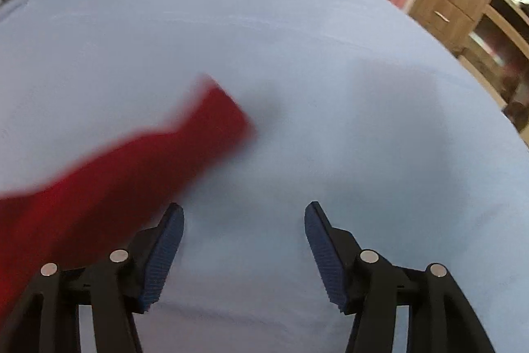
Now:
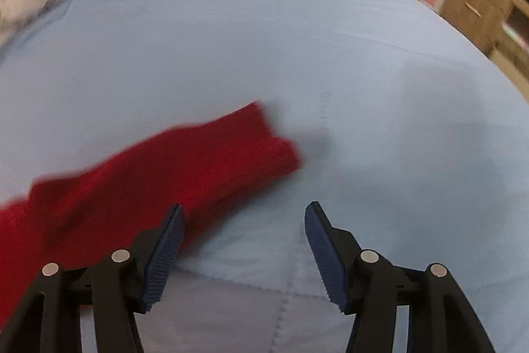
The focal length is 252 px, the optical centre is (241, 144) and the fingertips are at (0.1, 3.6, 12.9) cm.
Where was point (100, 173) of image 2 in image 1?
[63, 185]
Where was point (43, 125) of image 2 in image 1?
out of view
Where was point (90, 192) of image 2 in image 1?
[52, 207]
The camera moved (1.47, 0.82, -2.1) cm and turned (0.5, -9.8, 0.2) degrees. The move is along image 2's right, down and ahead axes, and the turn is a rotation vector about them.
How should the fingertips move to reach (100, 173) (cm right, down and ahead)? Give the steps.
Same point in image 1: (63, 185)
Lens distortion: too large to triangulate
Depth: about 14.5 cm
Right of the camera: about -9.2 cm
Down from the camera: about 1.9 cm
Offset = (right, down, depth) - fingertips = (-9.2, 1.9, 14.5) - (0.1, 3.6, 12.9) = (-9.3, -1.7, 1.6) cm
Between the fingers? no
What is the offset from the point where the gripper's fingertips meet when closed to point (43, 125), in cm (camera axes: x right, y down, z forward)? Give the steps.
Same point in image 1: out of view, so can't triangulate
Depth: about 19.6 cm
Right of the camera: about -20.1 cm
Down from the camera: about -1.9 cm
Offset = (right, down, depth) - fingertips = (-20.1, -1.9, 19.6) - (0.1, 3.6, 12.9) = (-20.2, -5.5, 6.7) cm
Between the fingers? no
